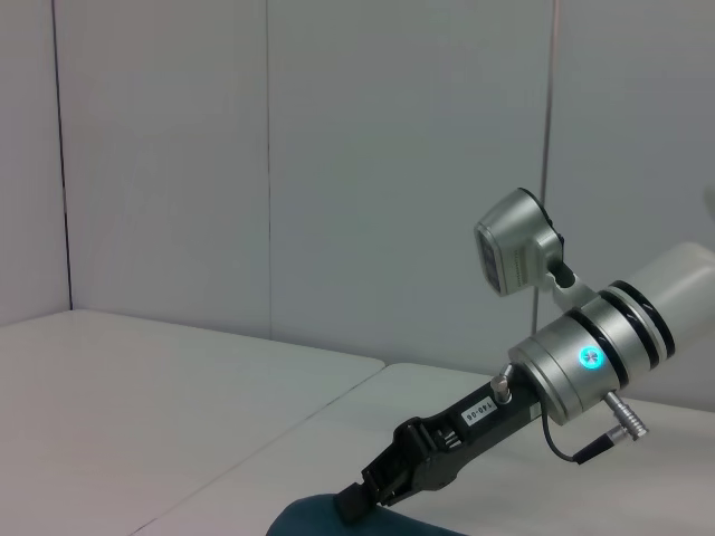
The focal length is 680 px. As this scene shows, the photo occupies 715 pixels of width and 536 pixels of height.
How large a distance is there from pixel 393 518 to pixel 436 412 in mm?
260

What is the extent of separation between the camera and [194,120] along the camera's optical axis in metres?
1.018

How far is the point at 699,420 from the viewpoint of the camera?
73.4 centimetres

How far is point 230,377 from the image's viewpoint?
0.842 metres

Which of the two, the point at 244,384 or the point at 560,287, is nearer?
the point at 560,287

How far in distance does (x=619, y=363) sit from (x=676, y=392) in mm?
396

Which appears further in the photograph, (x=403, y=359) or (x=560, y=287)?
(x=403, y=359)

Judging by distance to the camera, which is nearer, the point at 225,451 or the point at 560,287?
the point at 560,287

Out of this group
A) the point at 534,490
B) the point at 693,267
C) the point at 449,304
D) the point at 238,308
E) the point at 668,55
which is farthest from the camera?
the point at 238,308

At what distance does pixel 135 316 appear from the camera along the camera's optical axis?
3.692 feet

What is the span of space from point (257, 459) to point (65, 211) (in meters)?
0.705

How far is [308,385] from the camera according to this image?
0.816 metres

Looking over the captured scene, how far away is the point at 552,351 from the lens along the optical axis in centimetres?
46.5

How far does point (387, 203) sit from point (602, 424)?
38.5 centimetres

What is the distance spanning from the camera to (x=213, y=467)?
0.603 metres

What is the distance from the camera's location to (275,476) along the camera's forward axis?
0.589m

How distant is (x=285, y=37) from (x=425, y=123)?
234 mm

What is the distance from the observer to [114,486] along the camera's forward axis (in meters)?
0.568

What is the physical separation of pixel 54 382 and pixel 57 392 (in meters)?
0.039

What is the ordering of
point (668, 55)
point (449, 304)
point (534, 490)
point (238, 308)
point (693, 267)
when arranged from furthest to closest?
point (238, 308)
point (449, 304)
point (668, 55)
point (534, 490)
point (693, 267)

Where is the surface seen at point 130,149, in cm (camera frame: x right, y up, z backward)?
(-34.5, 19.4, -107.4)

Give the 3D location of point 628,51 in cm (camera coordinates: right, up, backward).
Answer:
(30.7, 24.4, -75.9)

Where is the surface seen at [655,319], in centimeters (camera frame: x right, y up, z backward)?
(20.2, -3.1, -45.6)
